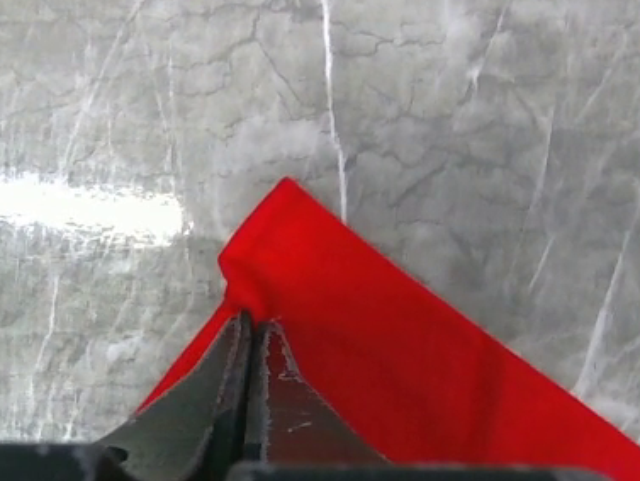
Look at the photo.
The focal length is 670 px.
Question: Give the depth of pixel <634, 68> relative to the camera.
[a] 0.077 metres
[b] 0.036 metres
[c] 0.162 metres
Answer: [c] 0.162 metres

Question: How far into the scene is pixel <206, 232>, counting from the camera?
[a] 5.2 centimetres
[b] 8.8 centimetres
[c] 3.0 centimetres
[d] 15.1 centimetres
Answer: [d] 15.1 centimetres

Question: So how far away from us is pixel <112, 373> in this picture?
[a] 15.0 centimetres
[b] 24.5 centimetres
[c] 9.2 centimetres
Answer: [a] 15.0 centimetres

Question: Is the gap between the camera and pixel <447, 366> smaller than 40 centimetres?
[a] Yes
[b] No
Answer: [a] Yes

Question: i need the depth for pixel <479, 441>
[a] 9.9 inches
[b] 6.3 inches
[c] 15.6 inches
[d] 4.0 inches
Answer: [b] 6.3 inches

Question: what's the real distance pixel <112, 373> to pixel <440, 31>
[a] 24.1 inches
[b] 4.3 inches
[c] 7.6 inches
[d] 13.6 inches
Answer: [b] 4.3 inches

